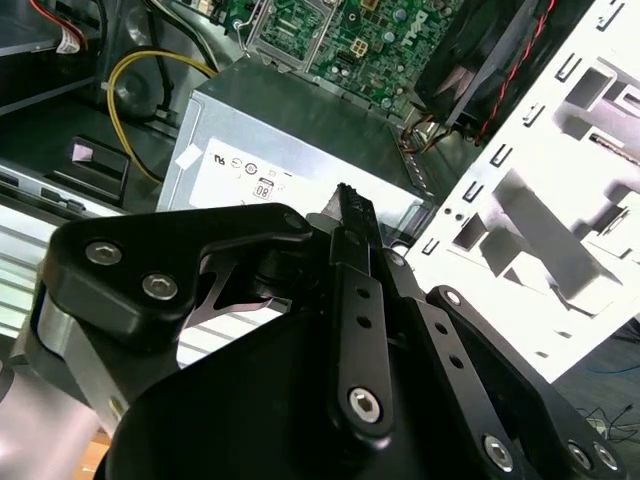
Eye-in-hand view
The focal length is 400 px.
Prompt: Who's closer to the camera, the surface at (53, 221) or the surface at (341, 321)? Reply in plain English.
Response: In this photo, of the surface at (53, 221) and the surface at (341, 321), the one closer to the camera is the surface at (341, 321).

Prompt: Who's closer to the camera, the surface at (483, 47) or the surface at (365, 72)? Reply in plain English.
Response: In this photo, of the surface at (483, 47) and the surface at (365, 72), the one closer to the camera is the surface at (483, 47).

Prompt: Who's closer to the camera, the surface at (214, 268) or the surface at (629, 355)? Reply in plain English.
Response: In this photo, of the surface at (214, 268) and the surface at (629, 355), the one closer to the camera is the surface at (214, 268).

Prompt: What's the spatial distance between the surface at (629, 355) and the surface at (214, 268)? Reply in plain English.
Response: The straight-line distance between the surface at (629, 355) and the surface at (214, 268) is 220.5 centimetres.

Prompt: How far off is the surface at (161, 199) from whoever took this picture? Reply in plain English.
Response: From where the picture was taken, the surface at (161, 199) is about 22.4 centimetres away.

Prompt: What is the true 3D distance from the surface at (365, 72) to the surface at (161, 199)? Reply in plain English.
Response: The surface at (161, 199) lies at a distance from the surface at (365, 72) of about 19.2 centimetres.

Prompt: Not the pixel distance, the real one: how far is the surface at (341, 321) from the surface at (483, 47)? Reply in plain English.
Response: Measured in 3D, the distance from the surface at (341, 321) to the surface at (483, 47) is 18.2 centimetres.

